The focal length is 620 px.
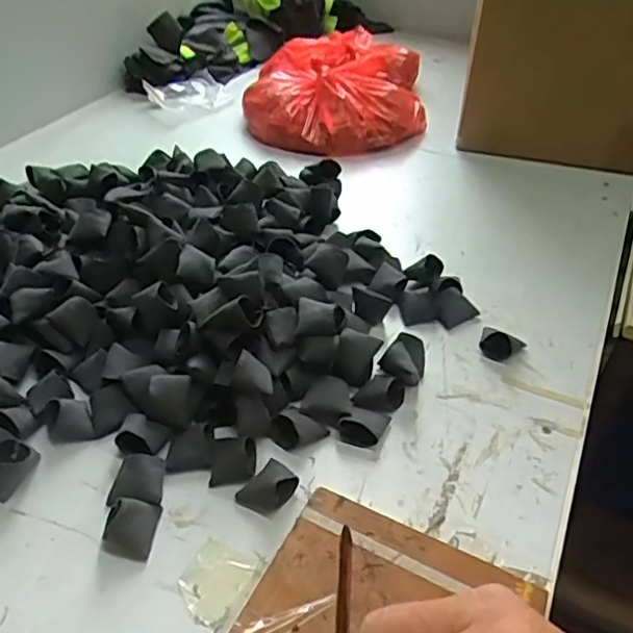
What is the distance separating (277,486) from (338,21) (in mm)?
1190

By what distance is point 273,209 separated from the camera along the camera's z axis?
761mm

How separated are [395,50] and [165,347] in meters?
0.733

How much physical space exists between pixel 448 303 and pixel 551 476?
0.682 ft

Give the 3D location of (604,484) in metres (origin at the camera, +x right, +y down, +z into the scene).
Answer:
(0.447, 0.261, 0.967)

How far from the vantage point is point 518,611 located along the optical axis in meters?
0.206

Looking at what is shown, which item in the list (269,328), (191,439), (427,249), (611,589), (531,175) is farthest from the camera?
(611,589)

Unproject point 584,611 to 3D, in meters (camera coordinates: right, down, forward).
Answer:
(0.445, 0.490, 1.035)

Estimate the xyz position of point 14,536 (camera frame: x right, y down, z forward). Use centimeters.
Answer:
(-22.3, 16.3, 46.0)

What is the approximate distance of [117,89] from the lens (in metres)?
1.118

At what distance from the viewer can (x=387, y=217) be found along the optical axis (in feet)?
2.686

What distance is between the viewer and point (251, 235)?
0.719 metres

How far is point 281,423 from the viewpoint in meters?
0.534

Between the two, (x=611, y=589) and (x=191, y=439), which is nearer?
(x=191, y=439)

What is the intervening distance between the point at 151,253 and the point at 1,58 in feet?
2.323

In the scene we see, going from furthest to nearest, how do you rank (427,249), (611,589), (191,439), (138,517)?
(611,589) > (427,249) > (191,439) > (138,517)

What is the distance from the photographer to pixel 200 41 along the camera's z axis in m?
1.152

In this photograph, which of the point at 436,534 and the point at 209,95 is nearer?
the point at 436,534

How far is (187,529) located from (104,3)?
0.958m

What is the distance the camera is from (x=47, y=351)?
0.579 metres

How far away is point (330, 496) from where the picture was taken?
480mm

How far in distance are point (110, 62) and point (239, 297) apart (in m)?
0.775
